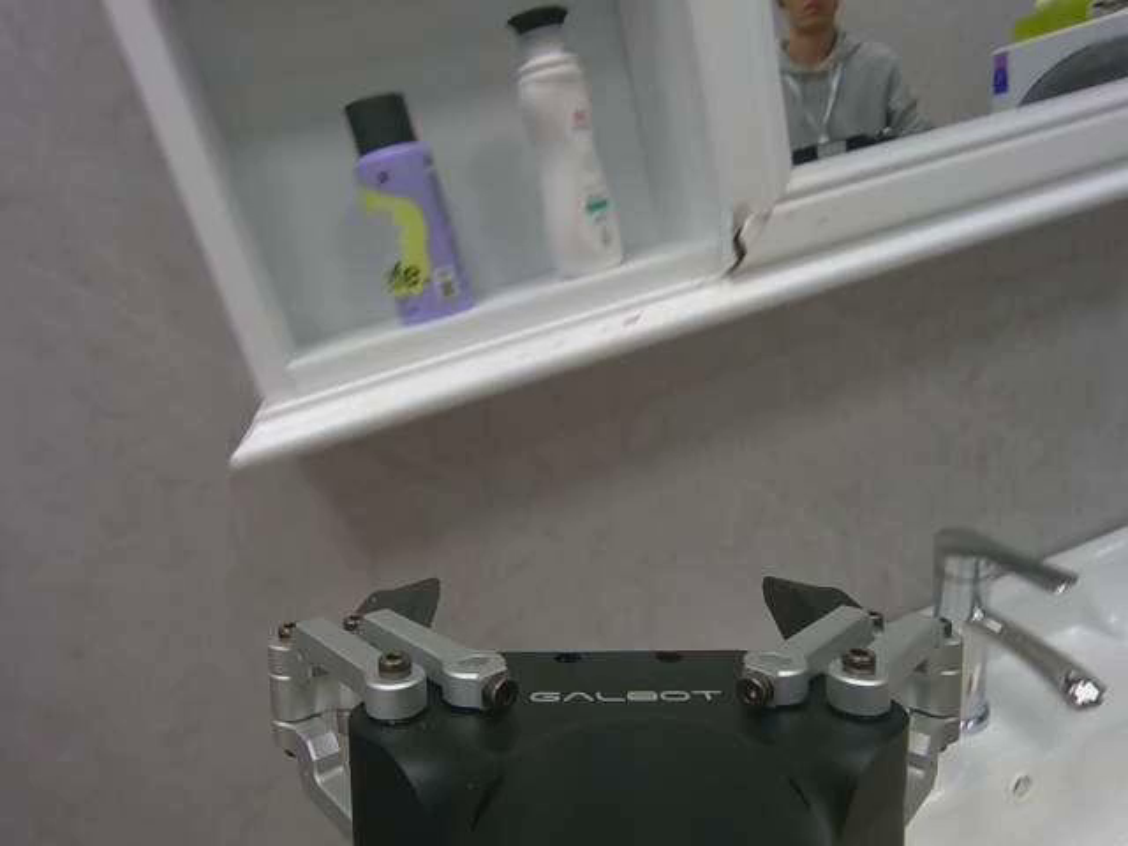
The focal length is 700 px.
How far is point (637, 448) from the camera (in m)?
0.546
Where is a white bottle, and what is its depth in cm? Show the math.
Pixel: (566, 147)
Edge pixels: (534, 147), (592, 134)
Span in pixels = sqrt((592 - 534)**2 + (147 - 134)**2) = 59 px
Physical span ~ 3.5 cm
Distance = focal length * physical span / span in pixels = 700 * 3.5 / 59 = 41.5 cm
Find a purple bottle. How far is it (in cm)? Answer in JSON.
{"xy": [409, 212], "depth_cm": 37.6}
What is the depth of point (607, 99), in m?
0.471
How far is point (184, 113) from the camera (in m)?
0.327
